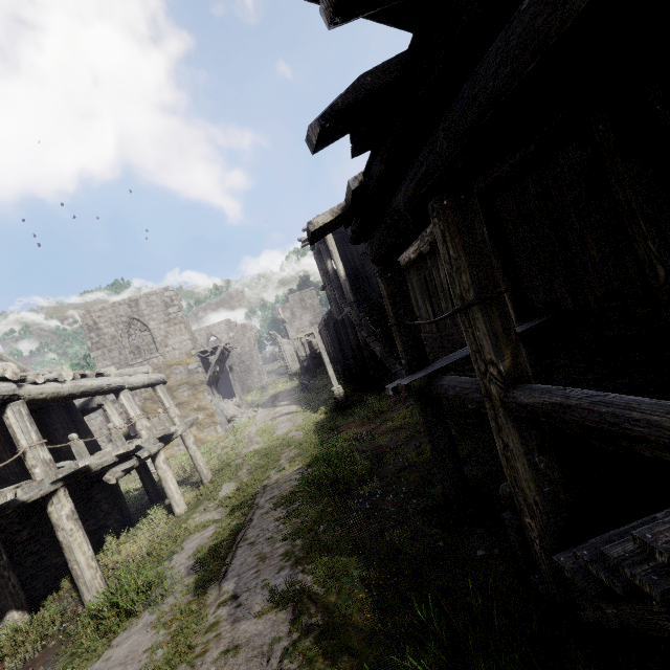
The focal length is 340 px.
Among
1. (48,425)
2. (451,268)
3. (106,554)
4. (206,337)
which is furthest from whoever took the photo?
(206,337)

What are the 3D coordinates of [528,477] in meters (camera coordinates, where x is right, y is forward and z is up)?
(1.71, 2.97, -1.27)

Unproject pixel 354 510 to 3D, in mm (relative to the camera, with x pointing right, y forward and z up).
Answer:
(392, 6777, -3548)

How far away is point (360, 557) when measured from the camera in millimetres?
5102

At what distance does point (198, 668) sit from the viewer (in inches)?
156

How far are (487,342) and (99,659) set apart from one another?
6.78 m

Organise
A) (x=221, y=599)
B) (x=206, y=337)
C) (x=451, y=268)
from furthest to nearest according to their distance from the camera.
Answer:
1. (x=206, y=337)
2. (x=221, y=599)
3. (x=451, y=268)

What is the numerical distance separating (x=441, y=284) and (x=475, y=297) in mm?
5479

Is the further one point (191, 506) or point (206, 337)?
point (206, 337)

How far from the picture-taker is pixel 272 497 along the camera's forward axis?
8.85 metres

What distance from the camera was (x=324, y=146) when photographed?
2.79 m

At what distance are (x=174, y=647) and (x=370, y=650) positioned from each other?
2890mm

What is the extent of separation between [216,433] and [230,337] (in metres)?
26.0

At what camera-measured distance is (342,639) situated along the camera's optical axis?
3.67 metres

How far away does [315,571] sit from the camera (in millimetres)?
4891

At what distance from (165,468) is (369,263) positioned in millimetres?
14809

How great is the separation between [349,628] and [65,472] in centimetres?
679

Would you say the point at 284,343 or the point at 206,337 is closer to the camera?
the point at 284,343

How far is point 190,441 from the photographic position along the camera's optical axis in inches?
542

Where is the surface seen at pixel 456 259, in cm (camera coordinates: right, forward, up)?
(110, 302, 68)

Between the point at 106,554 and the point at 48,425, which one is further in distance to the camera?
the point at 48,425

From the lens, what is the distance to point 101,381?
410 inches

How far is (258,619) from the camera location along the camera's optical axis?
4379mm
